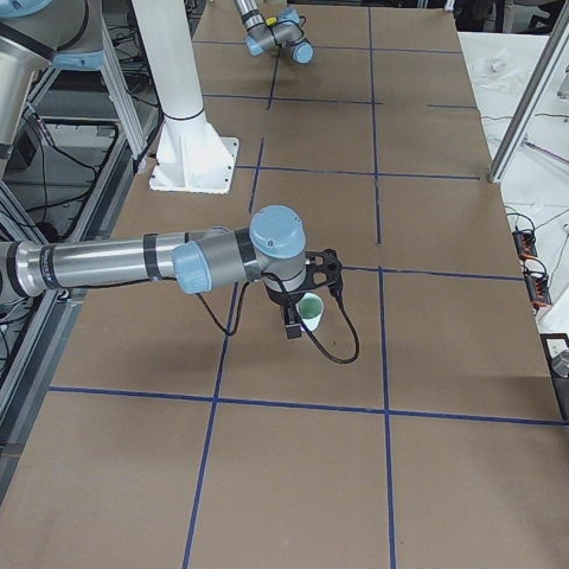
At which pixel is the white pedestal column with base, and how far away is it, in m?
(193, 157), 1.383 m
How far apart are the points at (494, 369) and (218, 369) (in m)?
0.67
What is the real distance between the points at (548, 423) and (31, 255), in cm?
109.6
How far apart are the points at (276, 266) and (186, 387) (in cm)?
53.8
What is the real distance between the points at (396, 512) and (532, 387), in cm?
44.6
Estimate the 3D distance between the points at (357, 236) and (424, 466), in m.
0.65
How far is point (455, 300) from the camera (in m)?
1.18
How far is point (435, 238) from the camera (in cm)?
130.7
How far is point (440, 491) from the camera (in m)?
0.91
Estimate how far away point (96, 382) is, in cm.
104.9
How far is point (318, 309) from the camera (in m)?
1.06
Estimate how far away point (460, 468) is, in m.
0.94
